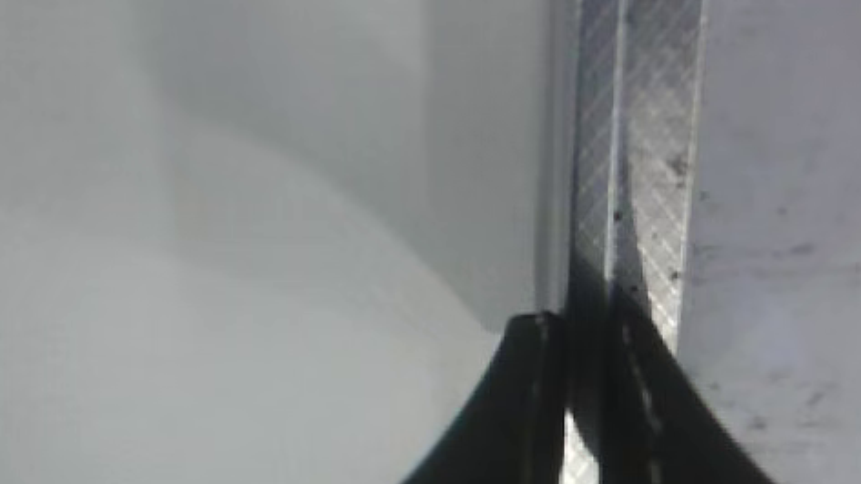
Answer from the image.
(1) What planar move lines the claw up with the frame strip at pixel (647, 11), no forward motion?
Solution: 0.008 metres right, 0.049 metres up
(2) How far does the frame strip at pixel (647, 11) lie from the point of view of this shot?
Solution: 0.109 metres
